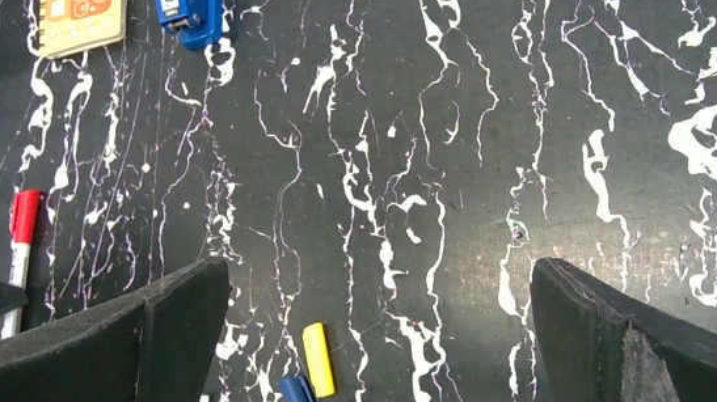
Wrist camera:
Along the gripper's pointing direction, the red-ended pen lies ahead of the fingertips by 6.8 inches.
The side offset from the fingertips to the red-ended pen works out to 10.9 inches to the left.
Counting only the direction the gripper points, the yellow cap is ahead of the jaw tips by 1.8 inches.
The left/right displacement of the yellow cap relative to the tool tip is 1.7 inches to the left.
